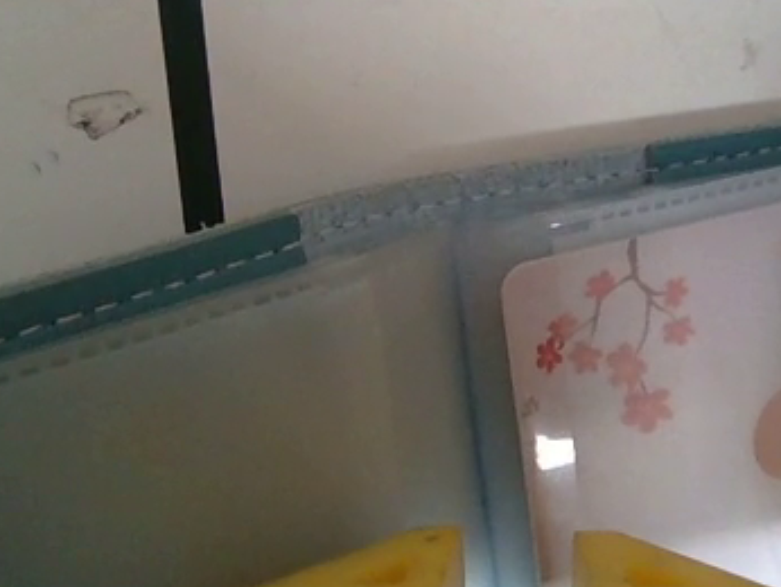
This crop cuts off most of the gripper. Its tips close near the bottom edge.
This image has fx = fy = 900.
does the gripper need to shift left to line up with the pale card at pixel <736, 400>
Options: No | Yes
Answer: No
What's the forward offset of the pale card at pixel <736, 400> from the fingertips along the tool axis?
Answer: 0.021 m
